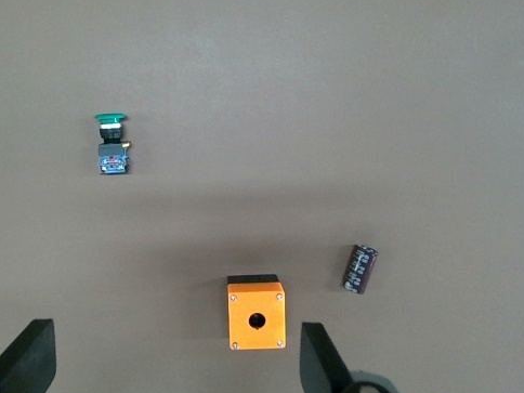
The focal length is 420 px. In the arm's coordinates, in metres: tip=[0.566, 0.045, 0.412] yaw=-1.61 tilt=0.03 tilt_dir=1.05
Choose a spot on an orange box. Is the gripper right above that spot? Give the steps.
Orange box: pixel (256, 295)
Where the gripper would land: (206, 192)
Offset right in the picture ≈ 0.062 m
Offset up in the picture ≈ -0.126 m
Picture right, in the arm's axes = (cos(yaw), sin(yaw)) = (cos(-1.61), sin(-1.61)) = (-0.039, -0.999)
Picture up, in the arm's axes = (-sin(yaw), cos(yaw)) = (0.999, -0.039)
Move = offset right × picture right + offset up × picture up = 0.062 × (-0.039, -0.999) + (-0.126) × (0.999, -0.039) = (-0.128, -0.057) m
Target = tip + move = (0.566, 0.045) + (-0.128, -0.057) = (0.438, -0.012) m
Length of the move = √((-0.128)² + (-0.057)²) = 0.140 m
Lined up (within 0.02 m)? 0.140 ≥ 0.02, so no
